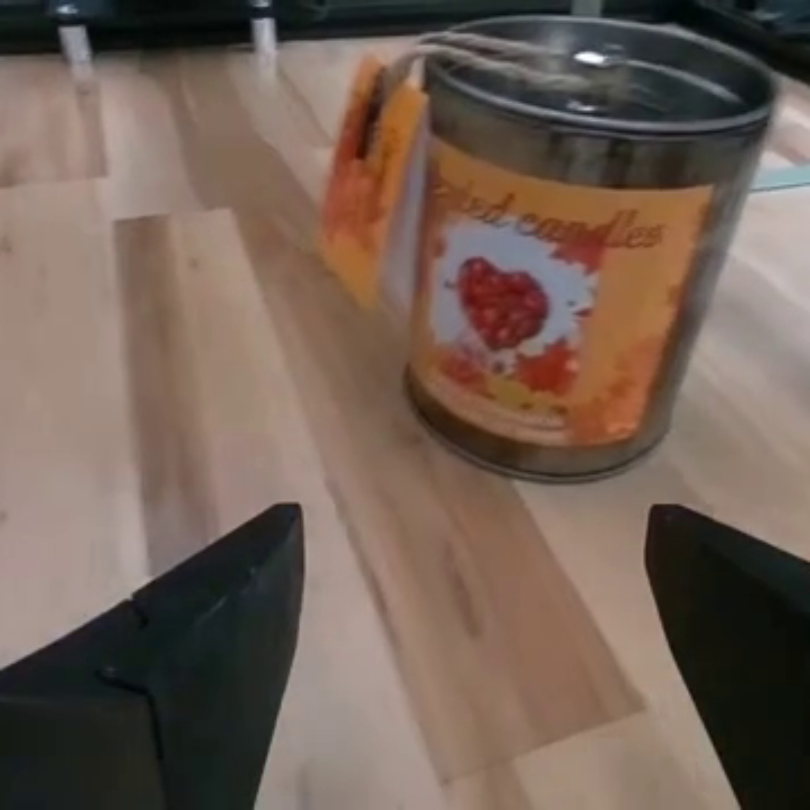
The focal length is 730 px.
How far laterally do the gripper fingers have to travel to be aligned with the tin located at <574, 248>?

right by 19mm

